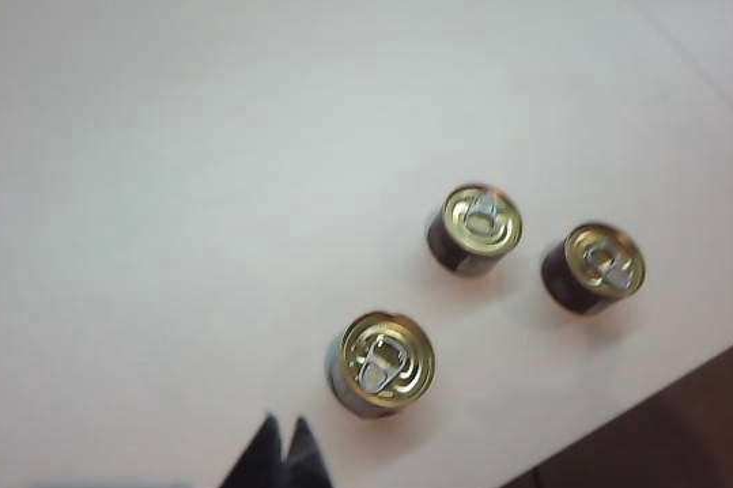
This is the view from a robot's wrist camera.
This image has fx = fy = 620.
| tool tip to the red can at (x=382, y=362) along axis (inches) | 7.4 |
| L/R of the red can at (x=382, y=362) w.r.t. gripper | right |
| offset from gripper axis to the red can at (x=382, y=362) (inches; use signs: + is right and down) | (1.1, 6.5) |
